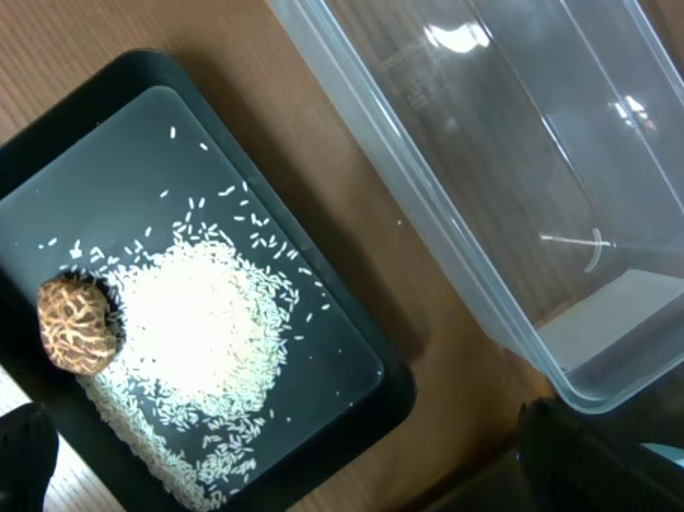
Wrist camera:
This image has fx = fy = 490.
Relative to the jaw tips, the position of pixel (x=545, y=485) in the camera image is lower.
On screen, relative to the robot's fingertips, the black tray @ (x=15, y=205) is higher.
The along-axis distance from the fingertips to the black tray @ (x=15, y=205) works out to 22.3 centimeters.
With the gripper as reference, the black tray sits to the left.
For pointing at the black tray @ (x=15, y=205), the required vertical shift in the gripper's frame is down.
